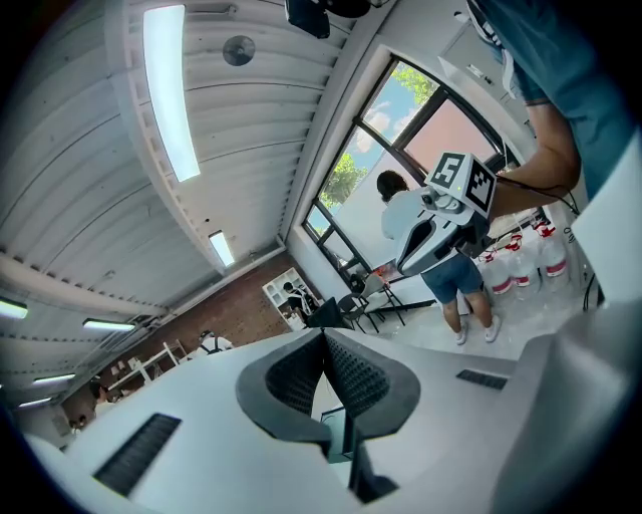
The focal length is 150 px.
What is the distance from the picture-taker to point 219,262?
118.82 inches

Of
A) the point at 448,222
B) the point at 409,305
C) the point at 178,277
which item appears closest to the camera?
the point at 448,222

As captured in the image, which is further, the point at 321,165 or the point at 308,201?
the point at 308,201

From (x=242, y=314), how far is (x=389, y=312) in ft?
11.445

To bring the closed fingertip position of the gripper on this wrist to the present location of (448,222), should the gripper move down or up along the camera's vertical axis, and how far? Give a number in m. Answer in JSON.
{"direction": "up", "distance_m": 0.098}

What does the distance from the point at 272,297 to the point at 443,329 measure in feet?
11.782

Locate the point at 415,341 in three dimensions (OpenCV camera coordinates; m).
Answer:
(1.151, 1.040, 1.463)

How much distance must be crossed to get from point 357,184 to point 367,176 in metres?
0.223

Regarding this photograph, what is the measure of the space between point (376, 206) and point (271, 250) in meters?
3.159

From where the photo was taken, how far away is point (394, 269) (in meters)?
2.534

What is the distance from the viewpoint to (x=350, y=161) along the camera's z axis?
2052 millimetres

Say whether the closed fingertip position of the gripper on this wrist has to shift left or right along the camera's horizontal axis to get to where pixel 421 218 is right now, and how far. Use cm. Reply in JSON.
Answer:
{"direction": "right", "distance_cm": 16.9}

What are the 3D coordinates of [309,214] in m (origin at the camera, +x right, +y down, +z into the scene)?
(-0.213, -0.946, 3.526)

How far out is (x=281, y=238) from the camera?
4316 mm

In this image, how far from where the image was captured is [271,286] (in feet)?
12.643

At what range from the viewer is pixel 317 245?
149.17 inches

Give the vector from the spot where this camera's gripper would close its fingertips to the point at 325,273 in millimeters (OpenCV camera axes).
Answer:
(167, 428, 3592)

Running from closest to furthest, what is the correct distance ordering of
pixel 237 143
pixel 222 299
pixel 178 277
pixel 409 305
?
pixel 237 143
pixel 409 305
pixel 178 277
pixel 222 299

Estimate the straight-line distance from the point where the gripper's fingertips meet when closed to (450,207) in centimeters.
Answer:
22.0

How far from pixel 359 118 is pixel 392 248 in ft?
6.466

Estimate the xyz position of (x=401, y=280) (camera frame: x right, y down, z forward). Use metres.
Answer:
(1.424, 0.455, 2.379)

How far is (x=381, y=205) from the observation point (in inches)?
82.32

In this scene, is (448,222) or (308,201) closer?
(448,222)

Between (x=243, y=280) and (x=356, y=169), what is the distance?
3.782m

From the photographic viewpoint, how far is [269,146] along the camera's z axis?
5.338ft

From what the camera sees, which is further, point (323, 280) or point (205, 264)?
point (323, 280)

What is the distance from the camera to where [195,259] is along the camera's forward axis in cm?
242.1
